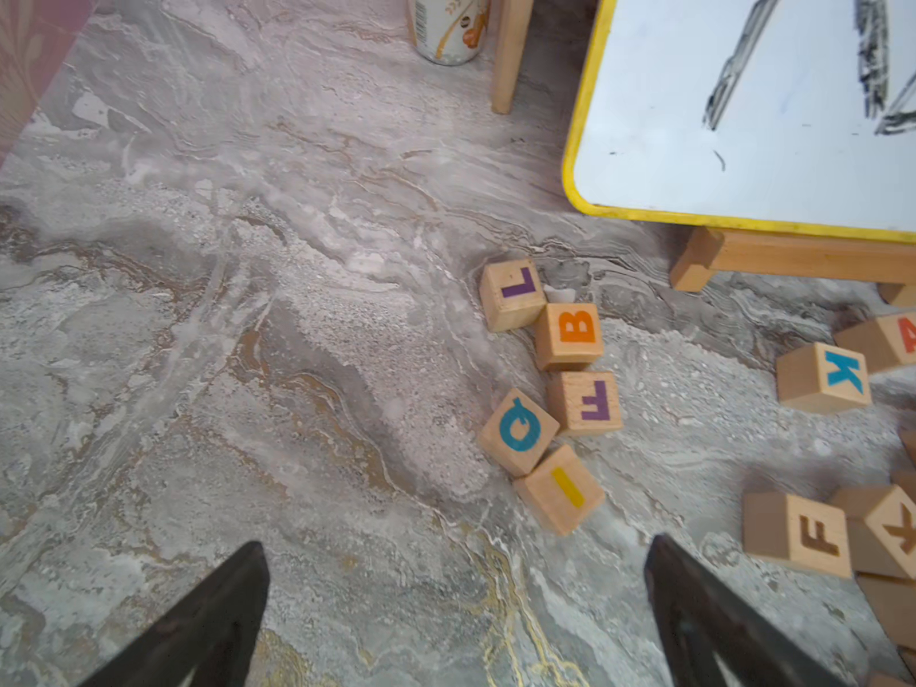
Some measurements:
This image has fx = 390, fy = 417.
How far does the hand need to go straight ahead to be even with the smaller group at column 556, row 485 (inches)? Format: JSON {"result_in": 2.9}
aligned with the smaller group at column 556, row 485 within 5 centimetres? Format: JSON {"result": false}
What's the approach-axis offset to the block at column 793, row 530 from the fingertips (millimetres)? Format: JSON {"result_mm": 64}
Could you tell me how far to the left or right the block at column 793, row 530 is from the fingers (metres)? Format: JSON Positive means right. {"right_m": 0.162}
